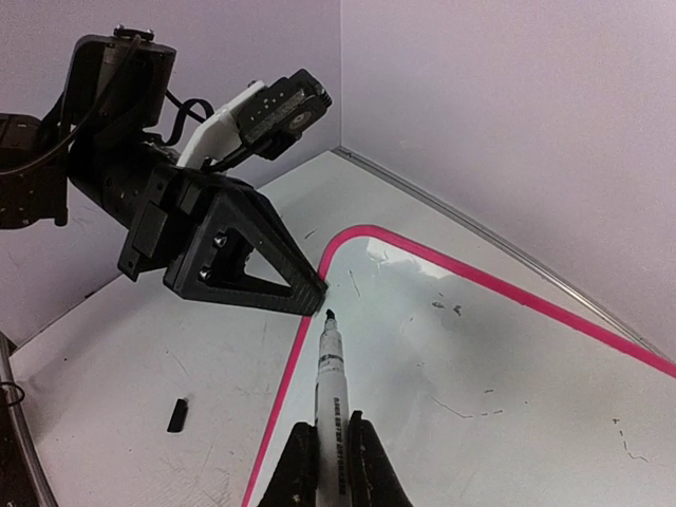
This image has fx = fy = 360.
**Question:** Distance of the marker at pixel (334,380) from the lens?
**Answer:** Approximately 10.3 cm.

**Question:** How far is the spot at pixel (419,138) from where the picture was taken?
**Answer:** Approximately 60.9 cm.

**Question:** Work out how far the spot at pixel (579,491) is from the camera's viewpoint.
**Answer:** Approximately 14.7 cm.

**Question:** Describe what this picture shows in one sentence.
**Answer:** A gripper holds a white marker with a dark tip over a white surface with a pink line and scattered black marks, while a black robot arm reaches in from the left.

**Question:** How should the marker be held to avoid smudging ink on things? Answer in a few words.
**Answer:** By its barrel, away from the tip

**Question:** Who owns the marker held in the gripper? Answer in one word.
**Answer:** Unknown

